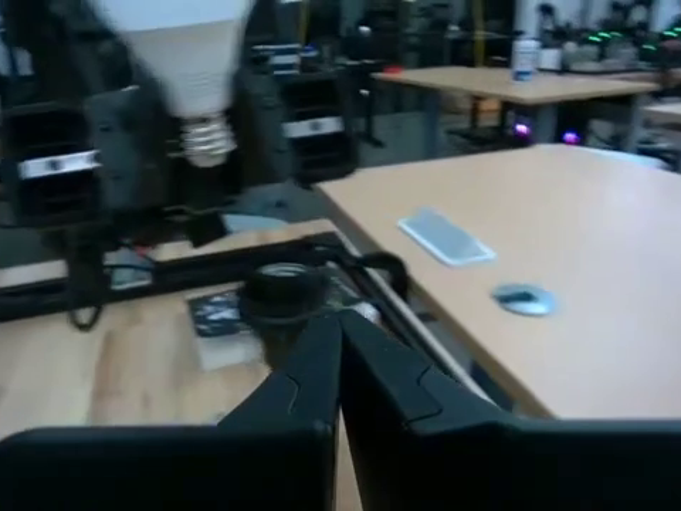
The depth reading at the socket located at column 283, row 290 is 9 inches.
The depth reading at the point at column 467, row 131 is 144 inches.
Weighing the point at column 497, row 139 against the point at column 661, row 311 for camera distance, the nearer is the point at column 661, row 311.
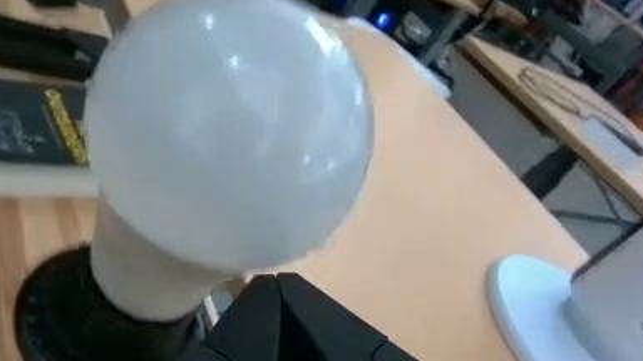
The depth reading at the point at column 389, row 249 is 26 inches.
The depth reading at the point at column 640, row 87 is 208 inches.
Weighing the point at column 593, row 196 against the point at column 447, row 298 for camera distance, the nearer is the point at column 447, row 298.
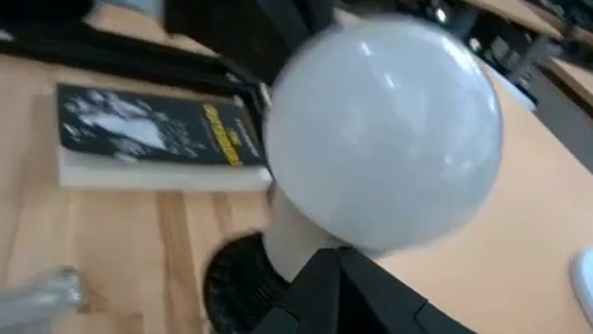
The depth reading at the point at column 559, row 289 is 23 inches.
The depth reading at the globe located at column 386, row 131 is 4 inches.
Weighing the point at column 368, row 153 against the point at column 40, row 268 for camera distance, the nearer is the point at column 368, row 153.
